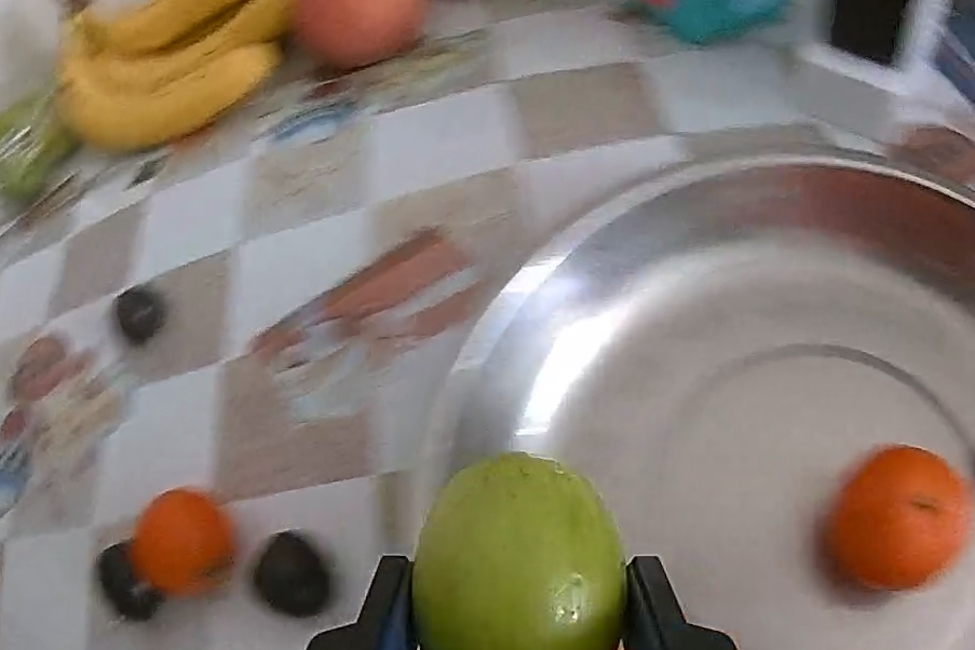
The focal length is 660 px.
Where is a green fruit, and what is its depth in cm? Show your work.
Position in the image: (518, 557)
Edges: (412, 601), (623, 601)
Apparent size = 623 - 412 = 211 px
Real size: about 3.5 cm
Depth = focal length * real size / apparent size = 660 * 3.5 / 211 = 10.9 cm
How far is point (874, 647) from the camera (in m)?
0.158
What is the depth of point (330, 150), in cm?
29.2
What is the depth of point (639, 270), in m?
0.211
